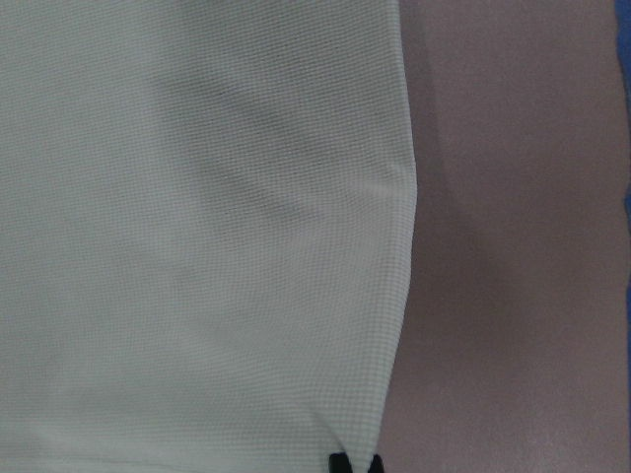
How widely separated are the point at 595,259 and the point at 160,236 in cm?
21.3

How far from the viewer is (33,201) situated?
0.257 m

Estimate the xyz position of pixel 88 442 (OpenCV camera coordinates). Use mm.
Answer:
(-119, 108, 236)

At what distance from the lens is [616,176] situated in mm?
204

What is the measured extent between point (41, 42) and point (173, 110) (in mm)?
87

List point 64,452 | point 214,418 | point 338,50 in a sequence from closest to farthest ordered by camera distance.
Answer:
point 214,418 → point 338,50 → point 64,452

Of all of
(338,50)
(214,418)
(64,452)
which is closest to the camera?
(214,418)

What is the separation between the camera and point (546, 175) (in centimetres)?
20.9

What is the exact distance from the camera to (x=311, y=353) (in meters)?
0.185

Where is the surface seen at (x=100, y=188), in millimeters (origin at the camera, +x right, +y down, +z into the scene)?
(-118, -25, 247)

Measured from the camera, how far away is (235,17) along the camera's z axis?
226mm

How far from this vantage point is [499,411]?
0.221 meters

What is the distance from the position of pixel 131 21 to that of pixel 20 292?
16.4 centimetres

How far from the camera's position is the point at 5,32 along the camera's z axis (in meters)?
0.252

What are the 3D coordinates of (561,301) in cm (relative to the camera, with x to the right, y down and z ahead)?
(11.4, 3.1, 21.2)

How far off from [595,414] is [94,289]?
262mm

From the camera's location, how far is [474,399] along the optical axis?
0.730ft

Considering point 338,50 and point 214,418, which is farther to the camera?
point 338,50

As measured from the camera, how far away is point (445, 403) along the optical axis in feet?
0.739

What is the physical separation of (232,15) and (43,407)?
0.759ft

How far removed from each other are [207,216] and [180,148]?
3.8cm
